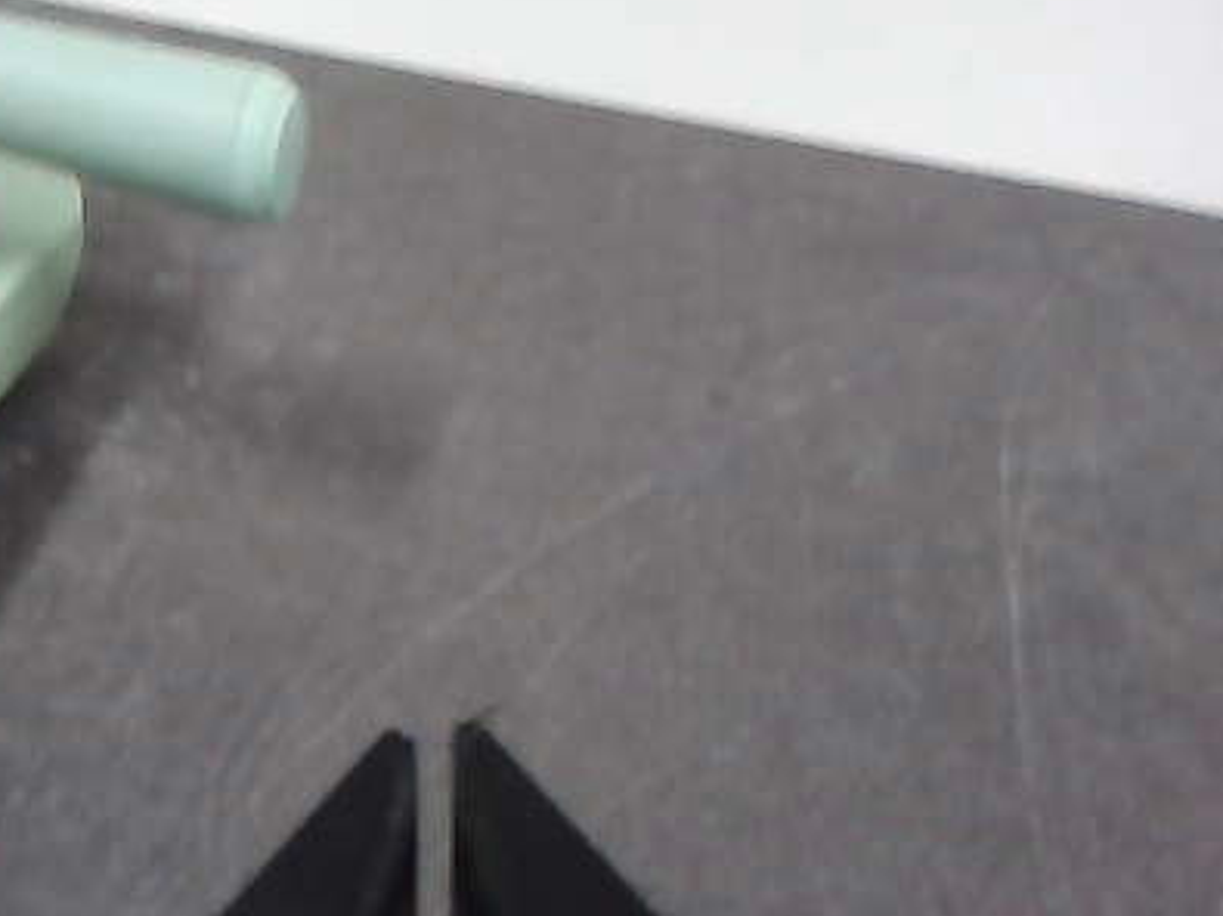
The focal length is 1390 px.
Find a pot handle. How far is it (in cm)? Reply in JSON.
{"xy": [106, 97], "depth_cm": 28.1}
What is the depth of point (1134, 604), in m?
0.389
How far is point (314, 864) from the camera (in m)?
0.095
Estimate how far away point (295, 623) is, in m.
0.331
